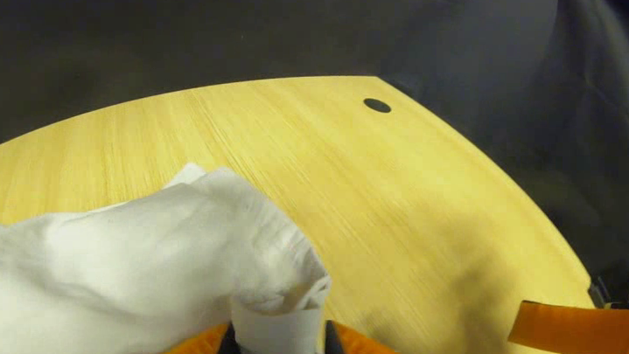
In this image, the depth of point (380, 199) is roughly 35.2 cm.
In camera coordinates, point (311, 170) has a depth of 36.7 cm.
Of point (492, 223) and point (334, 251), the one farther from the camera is point (492, 223).
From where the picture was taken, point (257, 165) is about 35.3 cm away.
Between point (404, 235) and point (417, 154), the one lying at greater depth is point (417, 154).
